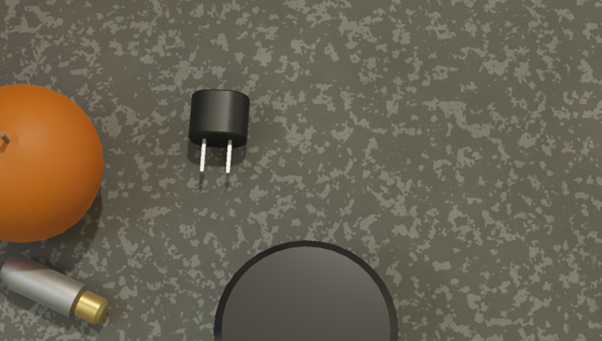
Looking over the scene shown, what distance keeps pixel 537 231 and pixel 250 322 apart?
152 millimetres

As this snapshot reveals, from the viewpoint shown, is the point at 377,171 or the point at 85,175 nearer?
the point at 85,175

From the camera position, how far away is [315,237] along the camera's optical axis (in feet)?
2.117

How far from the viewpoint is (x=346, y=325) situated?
597mm

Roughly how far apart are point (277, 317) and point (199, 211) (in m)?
0.080

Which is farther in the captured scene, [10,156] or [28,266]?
[28,266]

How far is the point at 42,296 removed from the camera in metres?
0.623

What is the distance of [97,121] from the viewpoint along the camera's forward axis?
0.664 m

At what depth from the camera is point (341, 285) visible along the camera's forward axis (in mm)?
603

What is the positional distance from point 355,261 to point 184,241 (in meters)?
0.091

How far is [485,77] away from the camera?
0.668 metres

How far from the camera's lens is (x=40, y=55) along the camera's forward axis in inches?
26.55

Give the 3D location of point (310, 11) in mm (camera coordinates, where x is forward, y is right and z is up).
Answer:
(680, 5, 83)

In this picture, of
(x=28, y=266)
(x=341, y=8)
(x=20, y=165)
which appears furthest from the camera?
(x=341, y=8)

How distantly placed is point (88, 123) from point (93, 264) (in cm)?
7.3

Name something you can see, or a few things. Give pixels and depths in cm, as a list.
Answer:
- plug (53,290): 62.2 cm

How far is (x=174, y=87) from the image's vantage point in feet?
2.193

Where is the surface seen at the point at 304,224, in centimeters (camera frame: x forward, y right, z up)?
(64.7, 0.2, -2.6)
